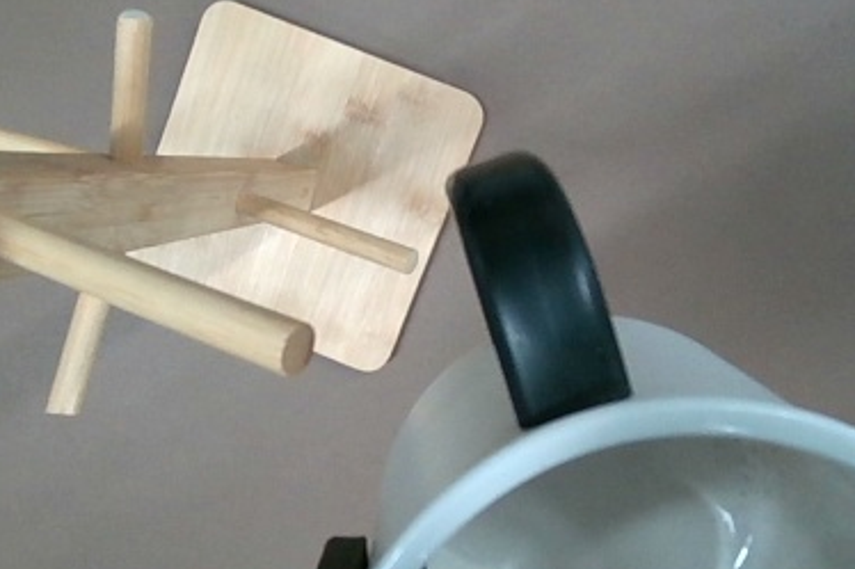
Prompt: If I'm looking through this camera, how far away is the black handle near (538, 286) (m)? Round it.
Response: I'd estimate 0.12 meters.

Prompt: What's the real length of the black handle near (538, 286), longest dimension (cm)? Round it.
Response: Roughly 4 centimeters at its longest.

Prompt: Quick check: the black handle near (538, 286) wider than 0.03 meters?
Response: No.

